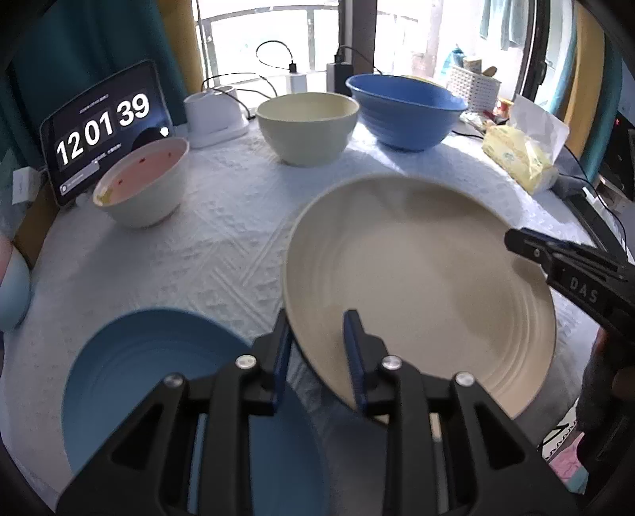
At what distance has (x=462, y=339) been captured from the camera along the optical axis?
13.5 centimetres

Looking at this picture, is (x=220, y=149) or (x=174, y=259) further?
(x=220, y=149)

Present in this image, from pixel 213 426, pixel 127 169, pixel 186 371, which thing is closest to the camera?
pixel 213 426

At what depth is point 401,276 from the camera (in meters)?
0.166

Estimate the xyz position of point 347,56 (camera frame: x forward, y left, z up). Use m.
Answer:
(0.424, -0.076, 0.468)

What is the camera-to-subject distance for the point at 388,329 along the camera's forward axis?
14.2 cm

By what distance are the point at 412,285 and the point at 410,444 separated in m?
0.130

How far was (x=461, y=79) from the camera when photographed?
13.73 inches

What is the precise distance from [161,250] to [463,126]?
0.531 metres

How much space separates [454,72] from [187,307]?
63.4 cm

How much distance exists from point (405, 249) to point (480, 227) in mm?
78

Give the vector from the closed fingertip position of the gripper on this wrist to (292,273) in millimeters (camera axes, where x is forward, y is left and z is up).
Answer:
(4, 13, 26)

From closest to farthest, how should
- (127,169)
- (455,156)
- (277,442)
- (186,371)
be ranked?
(277,442), (186,371), (127,169), (455,156)

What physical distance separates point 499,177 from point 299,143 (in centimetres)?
28.3

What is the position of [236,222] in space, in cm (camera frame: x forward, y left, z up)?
(21.4, 7.2, 3.1)

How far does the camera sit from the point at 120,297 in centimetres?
16.3

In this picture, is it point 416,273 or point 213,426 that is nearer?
point 213,426

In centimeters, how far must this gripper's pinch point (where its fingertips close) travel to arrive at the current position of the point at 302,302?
1.2

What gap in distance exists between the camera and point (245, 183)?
250mm

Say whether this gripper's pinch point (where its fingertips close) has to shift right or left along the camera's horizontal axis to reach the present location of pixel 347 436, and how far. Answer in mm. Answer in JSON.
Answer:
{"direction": "right", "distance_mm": 19}

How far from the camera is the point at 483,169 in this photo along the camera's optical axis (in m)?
0.273

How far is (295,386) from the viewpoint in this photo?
0.131m

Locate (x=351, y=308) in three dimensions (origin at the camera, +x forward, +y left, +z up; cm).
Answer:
(14.6, -2.2, -3.2)

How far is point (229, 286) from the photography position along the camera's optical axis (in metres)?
0.174

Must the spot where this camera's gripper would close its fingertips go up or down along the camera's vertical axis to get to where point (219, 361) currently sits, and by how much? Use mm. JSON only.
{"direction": "down", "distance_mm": 29}

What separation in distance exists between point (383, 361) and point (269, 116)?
11.32 inches

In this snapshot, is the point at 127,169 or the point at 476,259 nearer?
the point at 476,259
